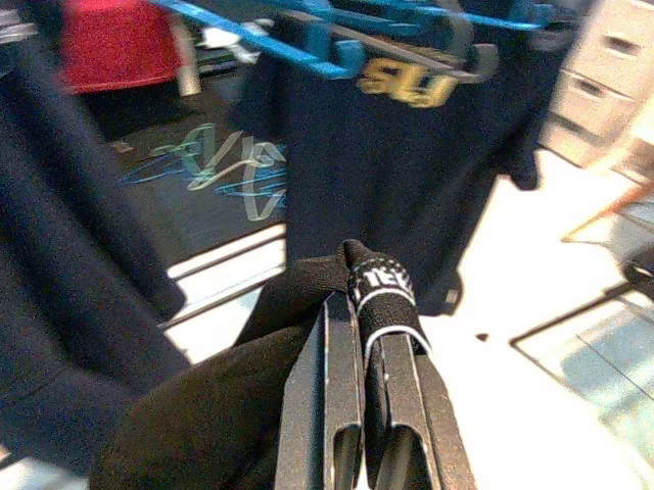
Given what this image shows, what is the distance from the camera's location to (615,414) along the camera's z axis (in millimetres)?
955

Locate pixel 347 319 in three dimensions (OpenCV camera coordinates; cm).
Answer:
(0.3, 1.6, 8.7)

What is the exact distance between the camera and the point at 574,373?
101.2 centimetres

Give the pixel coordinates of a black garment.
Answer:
(203, 407)

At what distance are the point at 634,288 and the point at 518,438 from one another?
0.40 metres

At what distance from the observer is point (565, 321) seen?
2.959 feet

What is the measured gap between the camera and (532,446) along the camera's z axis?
88.4 cm

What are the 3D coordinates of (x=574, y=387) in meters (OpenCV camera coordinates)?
(0.583, 0.345, 0.988)

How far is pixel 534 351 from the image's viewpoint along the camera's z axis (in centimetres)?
103.7

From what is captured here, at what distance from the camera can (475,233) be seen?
80.5 centimetres

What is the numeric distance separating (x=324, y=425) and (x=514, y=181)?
661mm

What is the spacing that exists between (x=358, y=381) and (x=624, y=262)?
0.94 m

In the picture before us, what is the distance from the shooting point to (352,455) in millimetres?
64

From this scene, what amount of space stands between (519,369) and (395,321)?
3.476ft

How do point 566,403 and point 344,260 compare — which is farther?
point 566,403

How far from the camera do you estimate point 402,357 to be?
7.6 cm

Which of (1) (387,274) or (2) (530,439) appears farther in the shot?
(2) (530,439)

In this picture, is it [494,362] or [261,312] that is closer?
[261,312]
